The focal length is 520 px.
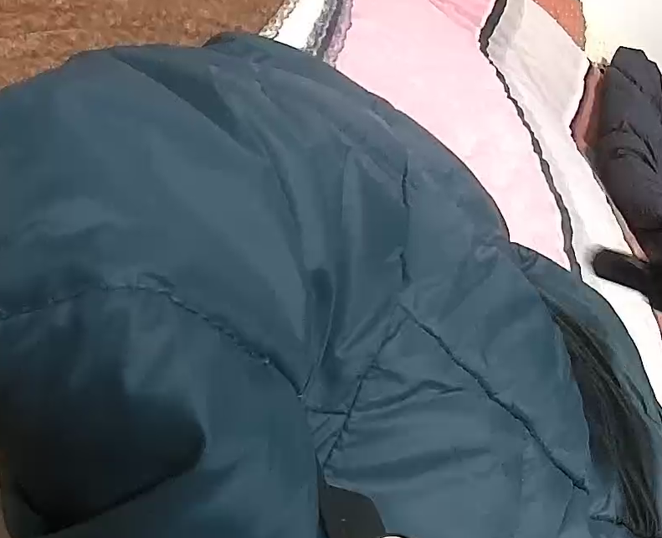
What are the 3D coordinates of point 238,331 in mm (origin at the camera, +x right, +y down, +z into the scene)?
(-14, 10, 80)

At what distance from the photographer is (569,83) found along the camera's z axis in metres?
1.242

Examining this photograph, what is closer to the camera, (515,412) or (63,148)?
(63,148)

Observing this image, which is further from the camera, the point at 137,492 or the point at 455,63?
the point at 455,63

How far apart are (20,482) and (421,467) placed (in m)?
0.148

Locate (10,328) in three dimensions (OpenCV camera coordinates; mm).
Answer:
(-41, 7, 59)

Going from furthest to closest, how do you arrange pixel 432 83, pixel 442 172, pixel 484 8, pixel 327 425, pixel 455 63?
pixel 484 8, pixel 455 63, pixel 432 83, pixel 442 172, pixel 327 425

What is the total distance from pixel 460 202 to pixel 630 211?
1.010 meters

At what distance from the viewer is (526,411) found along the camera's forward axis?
233mm

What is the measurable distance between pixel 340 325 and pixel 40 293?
12.0 centimetres

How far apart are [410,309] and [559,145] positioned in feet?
2.904

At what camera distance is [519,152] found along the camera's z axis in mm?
653

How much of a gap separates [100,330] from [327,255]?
0.378 feet

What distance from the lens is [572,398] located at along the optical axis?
10.58 inches

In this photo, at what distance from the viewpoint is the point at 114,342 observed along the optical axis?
0.062 metres

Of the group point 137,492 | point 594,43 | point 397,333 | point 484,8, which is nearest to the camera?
point 137,492

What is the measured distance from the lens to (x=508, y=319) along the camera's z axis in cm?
24.4

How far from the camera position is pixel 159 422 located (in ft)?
0.201

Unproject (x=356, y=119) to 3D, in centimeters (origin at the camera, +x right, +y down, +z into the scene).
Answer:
(1.3, -6.4, 21.9)

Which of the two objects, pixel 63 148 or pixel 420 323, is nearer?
pixel 63 148

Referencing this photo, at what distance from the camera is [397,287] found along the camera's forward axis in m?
0.202

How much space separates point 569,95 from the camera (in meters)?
1.240
